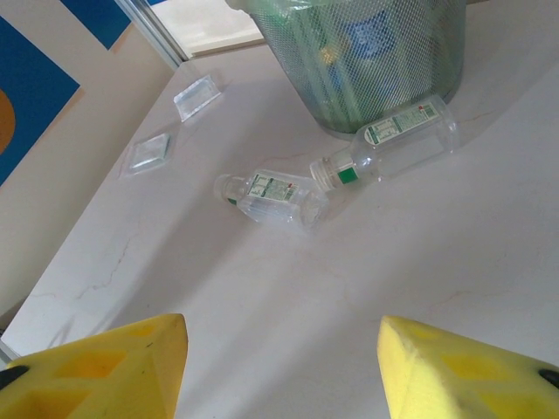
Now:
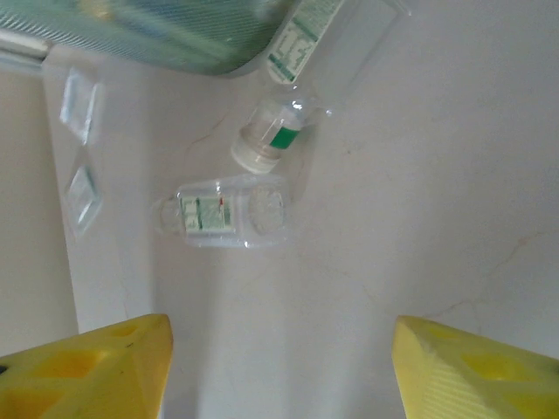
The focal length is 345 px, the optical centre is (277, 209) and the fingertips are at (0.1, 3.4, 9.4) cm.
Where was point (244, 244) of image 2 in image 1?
[288, 218]
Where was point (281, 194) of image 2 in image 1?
[321, 211]
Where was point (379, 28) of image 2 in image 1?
[431, 152]
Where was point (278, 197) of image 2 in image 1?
[317, 212]
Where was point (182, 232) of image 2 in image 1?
[242, 195]
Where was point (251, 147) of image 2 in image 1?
[325, 168]
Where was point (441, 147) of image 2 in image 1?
[434, 225]
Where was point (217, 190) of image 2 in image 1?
[290, 179]
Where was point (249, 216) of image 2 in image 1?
[301, 204]
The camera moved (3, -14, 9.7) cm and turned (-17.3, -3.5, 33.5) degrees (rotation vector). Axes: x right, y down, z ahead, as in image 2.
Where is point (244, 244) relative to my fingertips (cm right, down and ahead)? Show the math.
Match in image 1: (288, 218)
Lens distortion: small
With the camera's turn undone = (288, 218) rotated by (17.3, 3.5, -33.5) degrees = (282, 103)
Disparity in y = 103 - 244 = -141 px
Pixels from centre = 103 - 209 = -106 px
Depth = (focal length · move down - pixels from centre · move ahead) / disparity = (345 · (-14) - (-106) · 9.7) / (-141) = (-4830 - (-1028.2)) / (-141) = -3801.8 / (-141) = 27.0 cm
Right of the camera = (x - centre x) · depth / focal length = (244 - 277) · 27.0 / 345 = -2.6 cm
Down from the camera = (y - centre y) · depth / focal length = (244 - 209) · 27.0 / 345 = 2.7 cm
Offset = (right, down, depth) - fingertips = (-2.6, 2.7, 27.0) - (0.1, 3.4, 9.4) = (-2.7, -0.7, 17.6) cm
Would the fingertips close on that exact spot? no
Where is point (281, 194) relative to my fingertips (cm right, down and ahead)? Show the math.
Match in image 1: (321, 211)
Lens distortion: small
With the camera's turn undone = (321, 211) rotated by (17.3, 3.5, -33.5) degrees = (307, 76)
Disparity in y = 76 - 194 = -118 px
Pixels from centre = 76 - 209 = -133 px
Depth = (focal length · move down - pixels from centre · move ahead) / disparity = (345 · (-14) - (-133) · 9.7) / (-118) = (-4830 - (-1290.1)) / (-118) = -3539.9 / (-118) = 30.0 cm
Right of the camera = (x - centre x) · depth / focal length = (281 - 277) · 30.0 / 345 = 0.3 cm
Down from the camera = (y - centre y) · depth / focal length = (194 - 209) · 30.0 / 345 = -1.3 cm
Offset = (right, down, depth) - fingertips = (0.3, -1.3, 30.0) - (0.1, 3.4, 9.4) = (0.2, -4.7, 20.6) cm
Would the fingertips close on that exact spot? no
